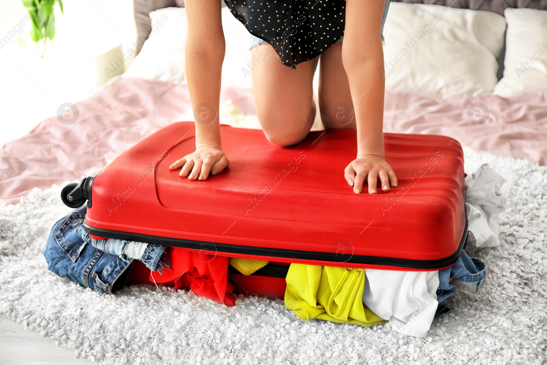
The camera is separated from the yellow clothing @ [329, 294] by 110.5 cm.
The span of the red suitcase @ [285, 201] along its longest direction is 65.9 cm.
